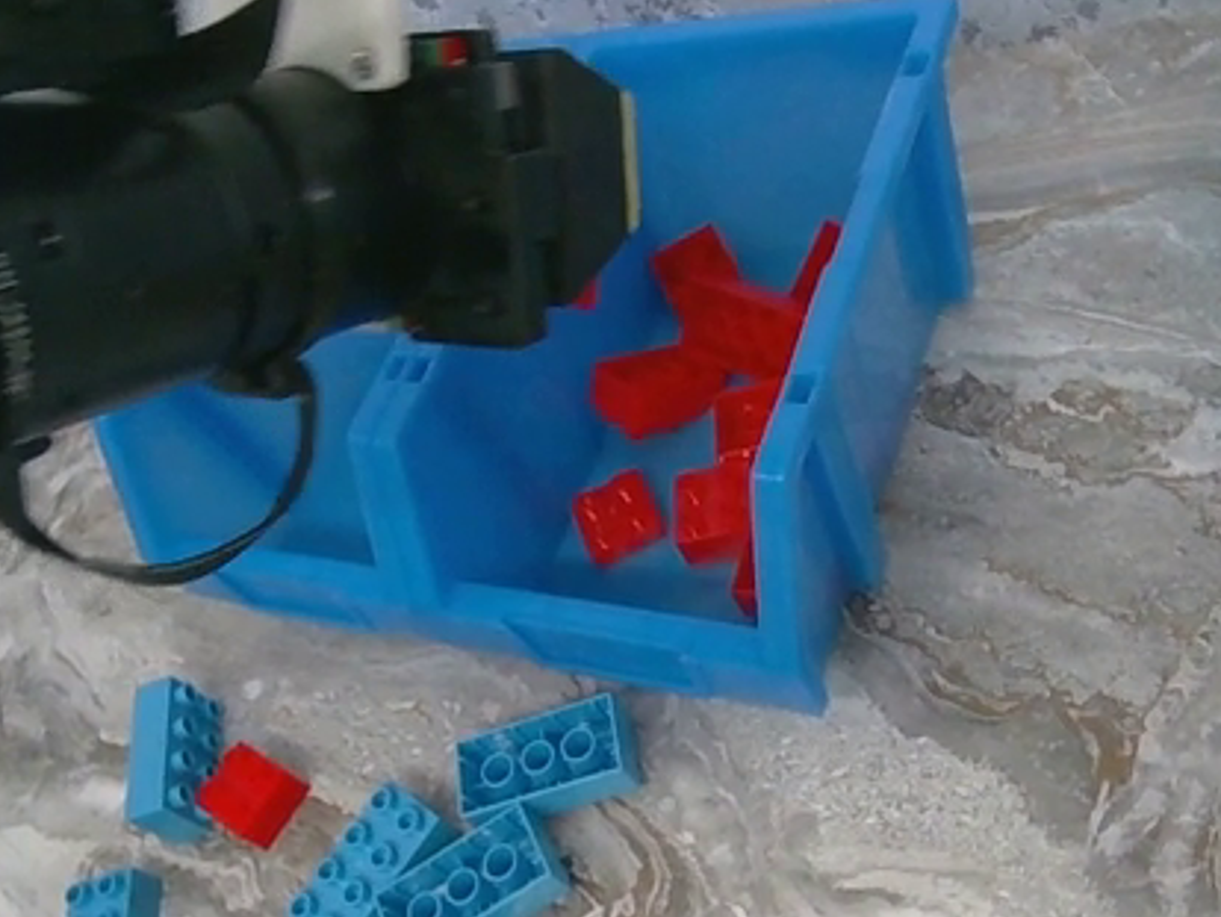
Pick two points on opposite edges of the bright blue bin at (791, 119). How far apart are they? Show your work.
True size ≈ 24.7 cm
Edge pixels: (519, 654), (713, 22)
Apparent size = √((713 − 519)² + (654 − 22)²) = 661 px
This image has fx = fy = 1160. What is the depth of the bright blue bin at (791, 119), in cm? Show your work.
Distance = focal length × true size ÷ apparent size = 1160 × 24.7 ÷ 661 = 43.3 cm
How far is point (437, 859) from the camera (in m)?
0.411
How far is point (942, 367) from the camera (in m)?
0.458
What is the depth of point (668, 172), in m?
0.492
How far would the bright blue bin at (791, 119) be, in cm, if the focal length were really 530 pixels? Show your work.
Distance = focal length × true size ÷ apparent size = 530 × 24.7 ÷ 661 = 19.8 cm
